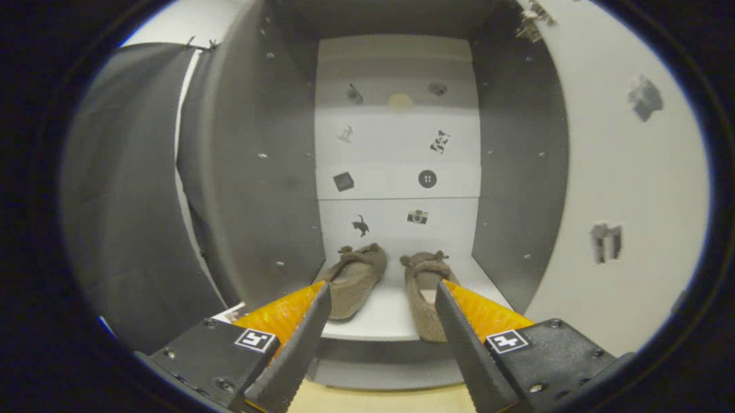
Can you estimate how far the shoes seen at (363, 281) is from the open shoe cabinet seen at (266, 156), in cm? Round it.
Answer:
25 cm
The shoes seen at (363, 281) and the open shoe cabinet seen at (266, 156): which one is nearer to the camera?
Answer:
the open shoe cabinet
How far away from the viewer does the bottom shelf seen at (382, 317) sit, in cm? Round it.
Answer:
31 cm
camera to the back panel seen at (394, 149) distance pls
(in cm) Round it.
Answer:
45 cm
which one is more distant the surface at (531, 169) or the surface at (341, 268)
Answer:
the surface at (341, 268)
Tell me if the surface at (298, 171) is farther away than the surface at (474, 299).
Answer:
yes
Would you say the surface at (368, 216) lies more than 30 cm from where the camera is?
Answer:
yes
